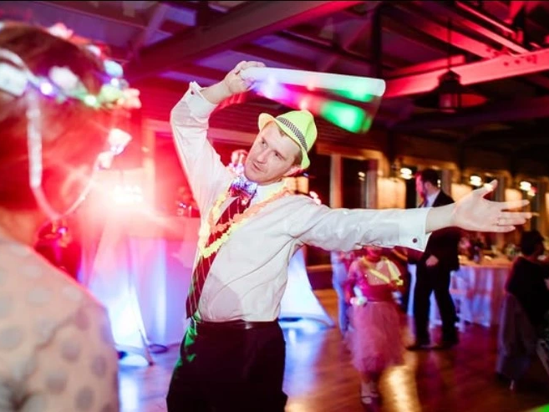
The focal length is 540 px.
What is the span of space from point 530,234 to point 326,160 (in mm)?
5684

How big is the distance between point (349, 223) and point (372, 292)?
2163 millimetres

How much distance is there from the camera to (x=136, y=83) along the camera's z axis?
6.63 m

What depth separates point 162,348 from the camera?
4483 mm

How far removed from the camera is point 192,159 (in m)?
1.90

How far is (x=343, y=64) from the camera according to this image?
316 inches

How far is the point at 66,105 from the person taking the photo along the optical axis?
728 millimetres

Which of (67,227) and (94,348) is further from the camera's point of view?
(67,227)

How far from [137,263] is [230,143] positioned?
12.1ft

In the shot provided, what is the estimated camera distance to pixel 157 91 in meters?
7.05

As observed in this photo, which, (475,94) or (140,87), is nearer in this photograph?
(475,94)

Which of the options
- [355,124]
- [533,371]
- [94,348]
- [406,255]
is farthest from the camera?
[406,255]

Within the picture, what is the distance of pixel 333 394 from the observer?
355 cm

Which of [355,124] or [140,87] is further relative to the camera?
[140,87]

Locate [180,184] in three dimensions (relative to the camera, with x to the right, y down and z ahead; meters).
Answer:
(-1.26, -0.29, 7.21)

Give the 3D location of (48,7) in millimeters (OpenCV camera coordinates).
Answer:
(-2190, -1924, 5166)

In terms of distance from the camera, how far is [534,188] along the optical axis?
7.71m

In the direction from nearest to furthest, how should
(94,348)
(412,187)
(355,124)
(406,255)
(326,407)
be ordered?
(94,348) → (355,124) → (326,407) → (406,255) → (412,187)

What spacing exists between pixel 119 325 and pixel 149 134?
343 centimetres

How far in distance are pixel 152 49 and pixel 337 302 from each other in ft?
13.8

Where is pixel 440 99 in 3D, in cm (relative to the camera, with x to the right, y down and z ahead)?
(142, -90, 457)

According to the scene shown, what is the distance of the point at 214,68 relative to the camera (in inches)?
286

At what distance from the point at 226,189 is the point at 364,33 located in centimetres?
593
